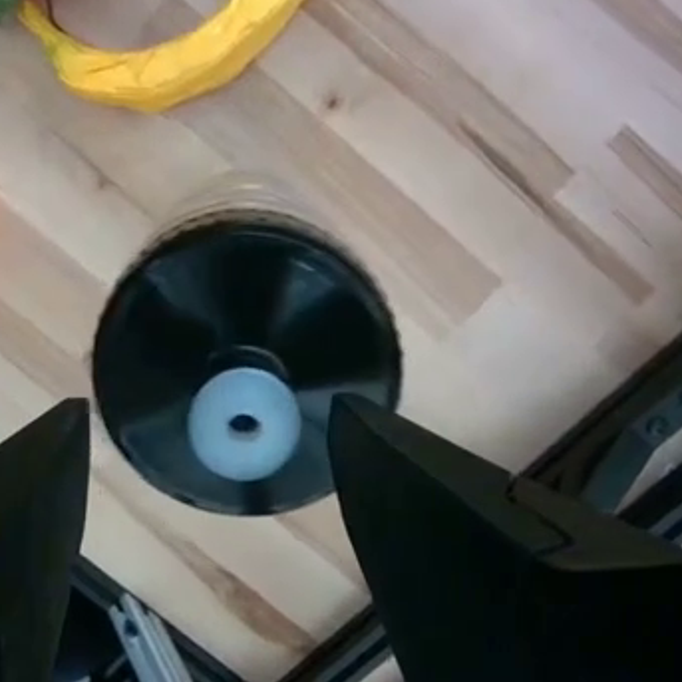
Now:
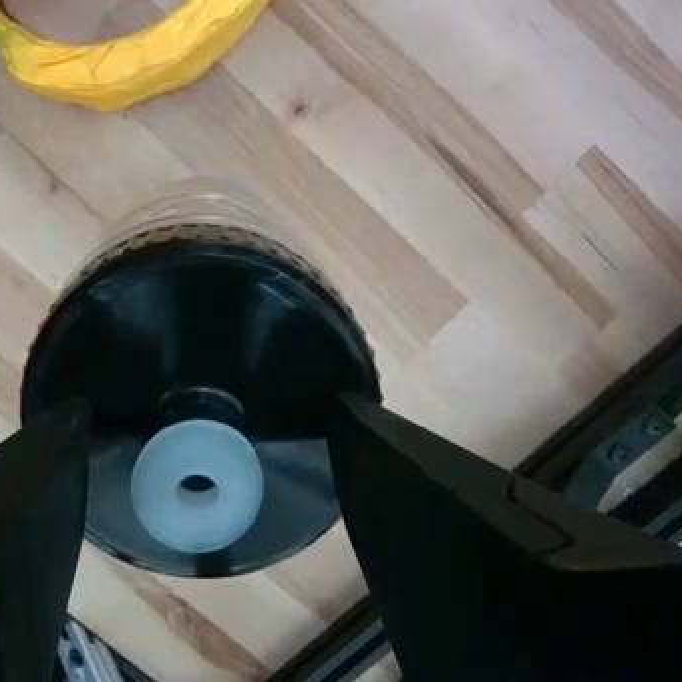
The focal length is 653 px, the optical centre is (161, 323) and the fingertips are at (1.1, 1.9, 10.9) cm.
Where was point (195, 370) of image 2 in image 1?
[239, 335]
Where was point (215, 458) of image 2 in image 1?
[259, 400]
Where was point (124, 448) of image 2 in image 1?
[180, 397]
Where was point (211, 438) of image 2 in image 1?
[256, 383]
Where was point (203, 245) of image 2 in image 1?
[243, 226]
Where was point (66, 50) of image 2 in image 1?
[111, 57]
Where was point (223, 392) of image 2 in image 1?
[265, 351]
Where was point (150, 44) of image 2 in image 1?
[189, 48]
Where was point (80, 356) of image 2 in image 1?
[140, 327]
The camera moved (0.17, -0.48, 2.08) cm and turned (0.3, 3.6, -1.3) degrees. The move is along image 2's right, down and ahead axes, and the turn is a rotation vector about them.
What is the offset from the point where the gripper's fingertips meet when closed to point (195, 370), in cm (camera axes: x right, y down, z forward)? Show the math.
Same point in image 1: (239, 335)
Lens distortion: small
With the camera's turn undone = (239, 335) rotated by (-0.3, -3.6, 1.3) degrees = (197, 340)
Disparity in y = 340 - 370 = -30 px
Pixels from centre = 340 - 323 = 17 px
Depth = (focal length * move down - pixels from centre * move ahead) / disparity = (653 * (-0.48) - 17 * 2.08) / (-30) = (-313.44 - 35.36) / (-30) = -348.8 / (-30) = 11.6 cm
Right of the camera = (x - centre x) * depth / focal length = (195 - 161) * 11.6 / 653 = 0.6 cm
Down from the camera = (y - centre y) * depth / focal length = (370 - 323) * 11.6 / 653 = 0.8 cm
Offset = (right, down, depth) - fingertips = (0.6, 0.8, 11.6) - (1.1, 1.9, 10.9) = (-0.5, -1.1, 0.7) cm
Would the fingertips close on that exact spot? maybe
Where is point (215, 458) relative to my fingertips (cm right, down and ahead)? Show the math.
Same point in image 1: (259, 400)
Lens distortion: small
With the camera's turn undone = (259, 400) rotated by (-0.3, -3.6, 1.3) degrees = (216, 405)
Disparity in y = 405 - 458 = -53 px
Pixels from centre = 405 - 323 = 82 px
Depth = (focal length * move down - pixels from centre * move ahead) / disparity = (653 * (-0.48) - 82 * 2.08) / (-53) = (-313.44 - 170.56) / (-53) = -484 / (-53) = 9.1 cm
Right of the camera = (x - centre x) * depth / focal length = (215 - 161) * 9.1 / 653 = 0.8 cm
Down from the camera = (y - centre y) * depth / focal length = (458 - 323) * 9.1 / 653 = 1.9 cm
Offset = (right, down, depth) - fingertips = (0.8, 1.9, 9.1) - (1.1, 1.9, 10.9) = (-0.3, 0.0, -1.8) cm
Would the fingertips close on that exact spot? yes
